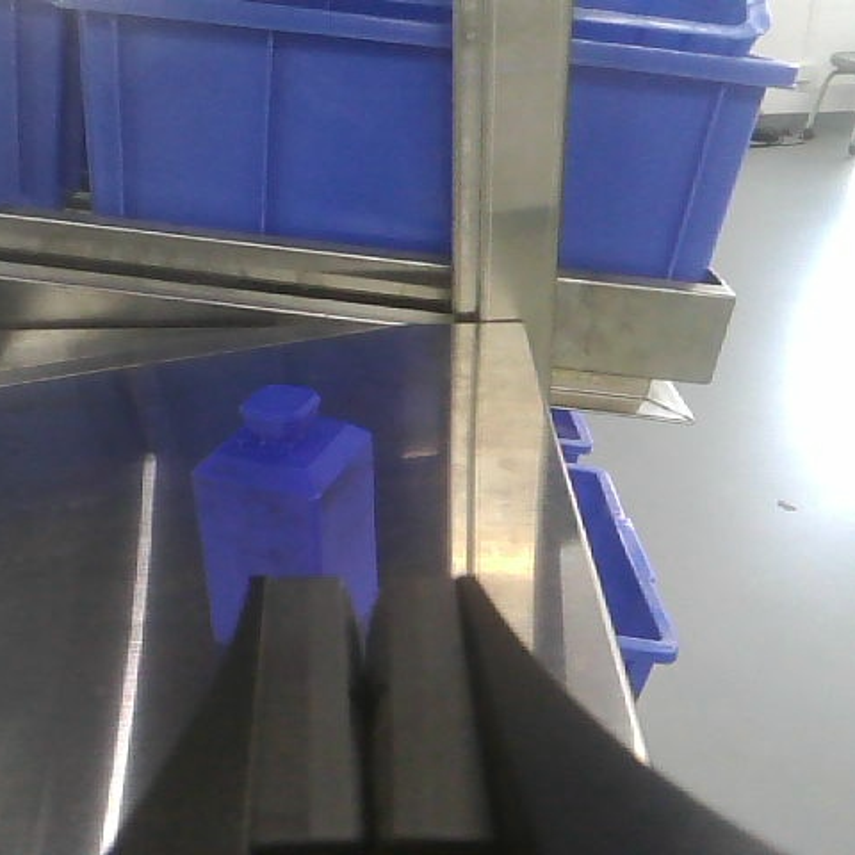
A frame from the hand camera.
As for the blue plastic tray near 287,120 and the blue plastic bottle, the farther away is the blue plastic tray.
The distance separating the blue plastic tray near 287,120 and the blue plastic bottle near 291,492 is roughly 0.397m.
